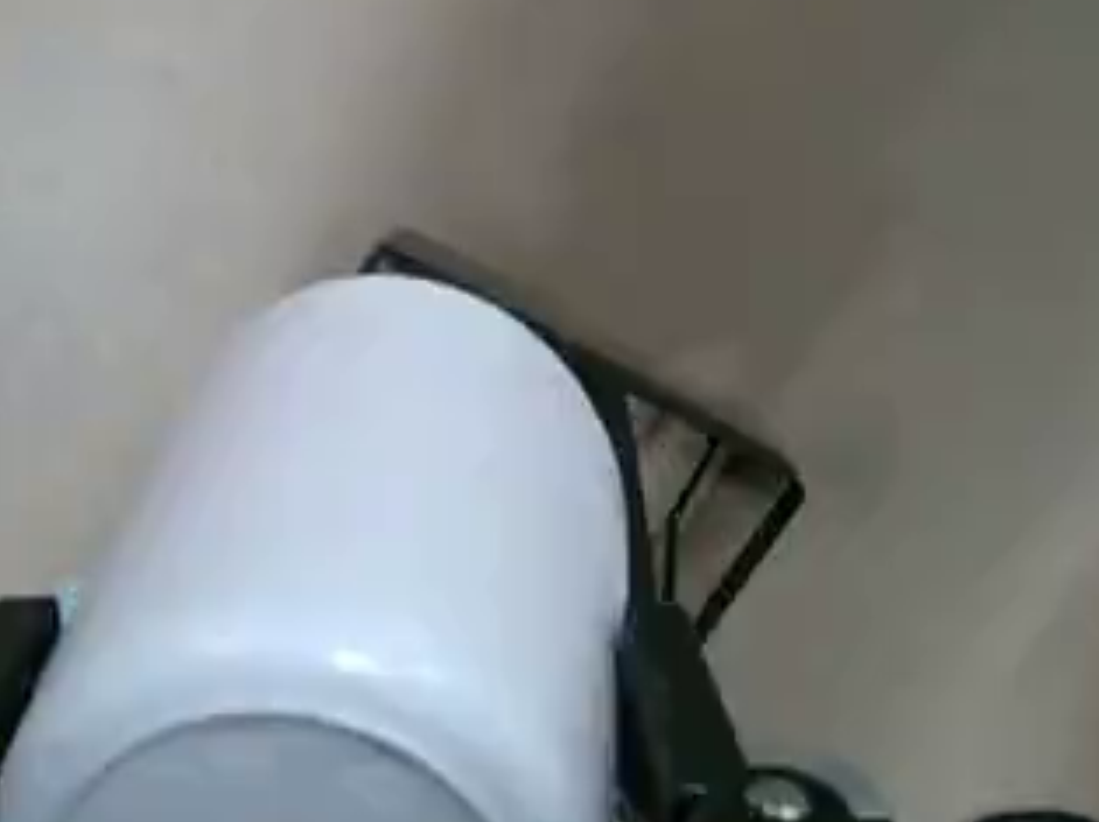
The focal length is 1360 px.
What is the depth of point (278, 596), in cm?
12.3
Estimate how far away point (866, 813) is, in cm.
39.1
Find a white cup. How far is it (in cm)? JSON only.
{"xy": [309, 781], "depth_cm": 11.7}
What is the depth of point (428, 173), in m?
0.36
